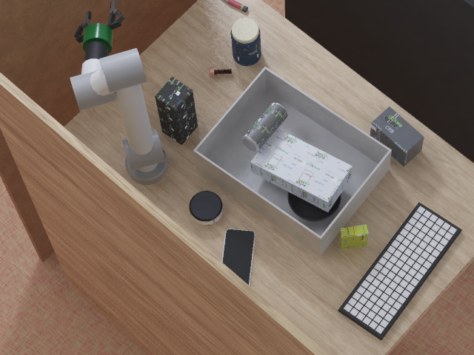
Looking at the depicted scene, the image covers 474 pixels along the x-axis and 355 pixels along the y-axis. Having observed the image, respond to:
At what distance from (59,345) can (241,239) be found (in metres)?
1.130

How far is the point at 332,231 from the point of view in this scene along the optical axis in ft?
11.601

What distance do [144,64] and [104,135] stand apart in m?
0.233

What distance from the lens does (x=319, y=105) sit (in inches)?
142.87

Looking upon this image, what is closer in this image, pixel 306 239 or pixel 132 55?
pixel 132 55

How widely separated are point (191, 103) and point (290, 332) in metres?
0.904

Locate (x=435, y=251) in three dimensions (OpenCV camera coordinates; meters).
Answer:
(0.497, 0.187, 3.559)

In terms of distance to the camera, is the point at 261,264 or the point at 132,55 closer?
the point at 132,55

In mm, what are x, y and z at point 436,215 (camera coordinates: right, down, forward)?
(507, 97, 3602)

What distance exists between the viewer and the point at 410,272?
3.540 meters

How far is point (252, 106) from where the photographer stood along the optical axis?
12.333ft

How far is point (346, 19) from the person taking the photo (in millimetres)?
4211

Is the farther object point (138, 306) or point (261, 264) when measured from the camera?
point (138, 306)

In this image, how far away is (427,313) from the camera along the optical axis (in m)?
4.494

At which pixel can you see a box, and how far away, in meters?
(353, 237), 3.522 meters

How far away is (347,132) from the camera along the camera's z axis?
3.645 meters

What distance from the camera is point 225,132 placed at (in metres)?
3.702

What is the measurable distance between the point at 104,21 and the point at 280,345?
1.227 meters
